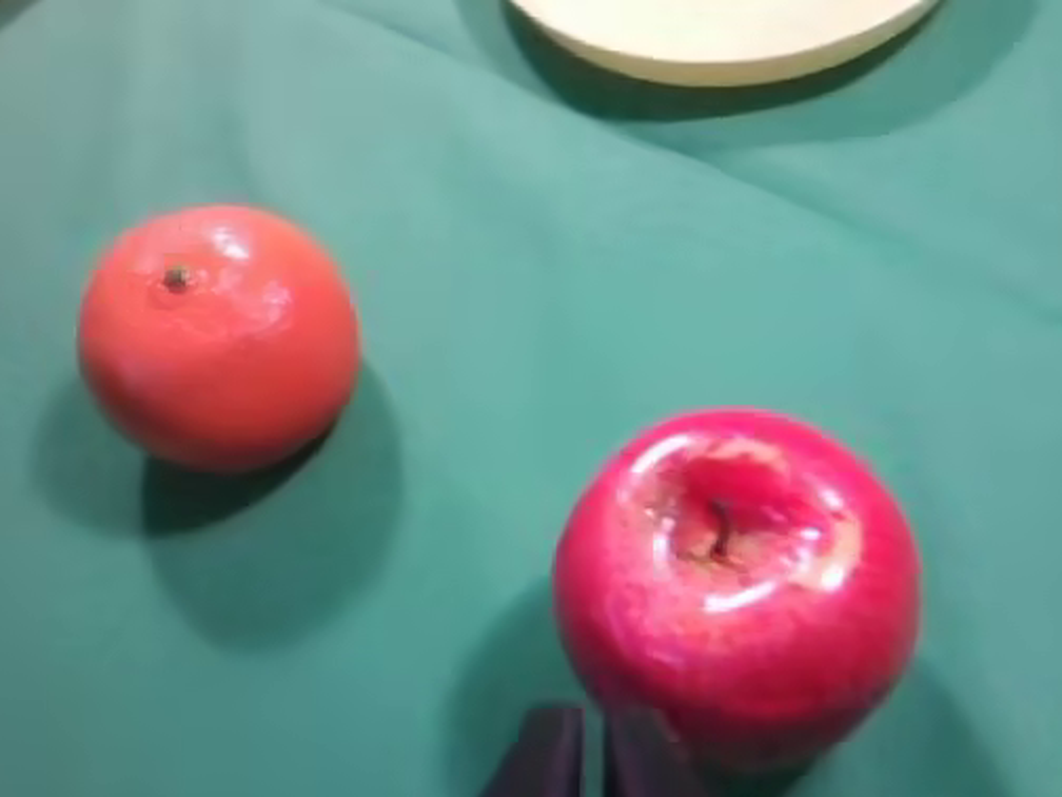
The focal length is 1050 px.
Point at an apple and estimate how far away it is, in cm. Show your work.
Pixel: (738, 576)
Opposite edges: (582, 494), (903, 672)
Apparent span = √((903 - 582)² + (672 - 494)²) = 367 px
Actual span ≈ 7.4 cm
Depth = focal length · actual span / apparent span = 1050 · 7.4 / 367 = 21.2 cm
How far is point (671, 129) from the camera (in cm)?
34.3
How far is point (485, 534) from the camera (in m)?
0.293
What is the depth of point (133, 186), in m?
0.371
